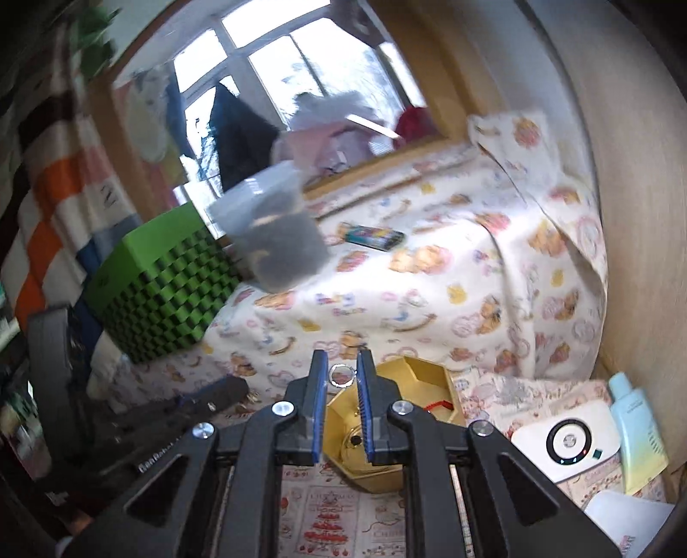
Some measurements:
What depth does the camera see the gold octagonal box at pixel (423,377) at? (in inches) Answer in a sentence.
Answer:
From the viewpoint of this photo, the gold octagonal box at pixel (423,377) is 9.6 in away.
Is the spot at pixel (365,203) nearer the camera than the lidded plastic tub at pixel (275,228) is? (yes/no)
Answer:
no
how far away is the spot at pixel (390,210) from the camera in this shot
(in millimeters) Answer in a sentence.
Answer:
Measured from the camera, the spot at pixel (390,210) is 274 mm away.
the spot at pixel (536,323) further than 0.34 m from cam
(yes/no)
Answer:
no
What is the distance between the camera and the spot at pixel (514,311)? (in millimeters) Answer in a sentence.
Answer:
The estimated depth of the spot at pixel (514,311) from the camera is 187 mm.
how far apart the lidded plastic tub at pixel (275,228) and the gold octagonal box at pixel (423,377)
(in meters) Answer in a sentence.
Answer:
The 3D distance between the lidded plastic tub at pixel (275,228) and the gold octagonal box at pixel (423,377) comes to 0.199 m.
